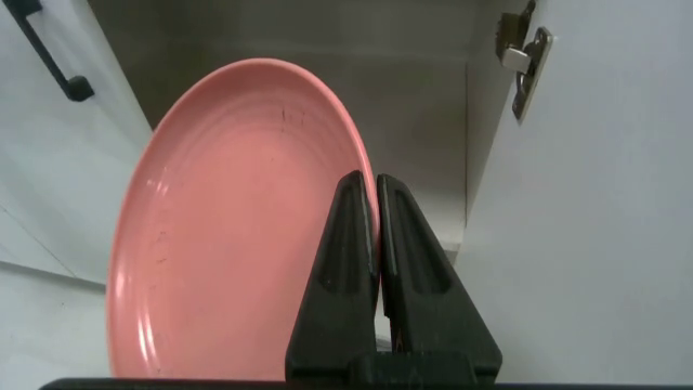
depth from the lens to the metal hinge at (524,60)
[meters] roughly 0.227 m
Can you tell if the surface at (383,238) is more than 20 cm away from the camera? nope
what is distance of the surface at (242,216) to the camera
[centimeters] roughly 16.8 cm
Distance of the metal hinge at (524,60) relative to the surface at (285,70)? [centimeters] roughly 16.6 cm
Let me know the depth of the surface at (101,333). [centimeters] roughly 77.0 cm
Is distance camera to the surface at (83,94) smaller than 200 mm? nope
